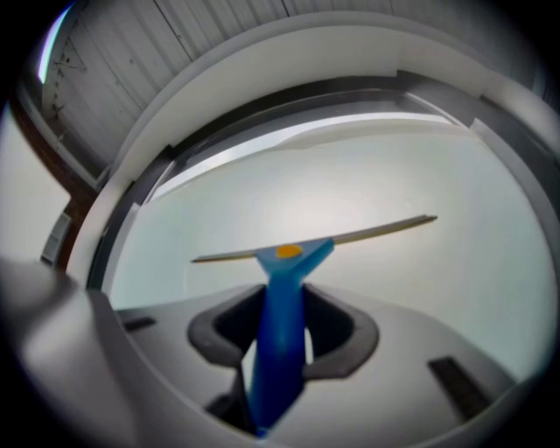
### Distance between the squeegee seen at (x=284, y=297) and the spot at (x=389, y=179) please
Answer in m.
0.214 m.

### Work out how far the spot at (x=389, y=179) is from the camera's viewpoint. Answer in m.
0.163 m.

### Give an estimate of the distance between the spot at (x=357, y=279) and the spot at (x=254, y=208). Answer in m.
0.180 m.

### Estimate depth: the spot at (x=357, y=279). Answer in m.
0.120 m.

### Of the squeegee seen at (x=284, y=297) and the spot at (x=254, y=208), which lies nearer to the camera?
The squeegee seen at (x=284, y=297).

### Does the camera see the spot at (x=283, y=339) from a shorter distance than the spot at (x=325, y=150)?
Yes.

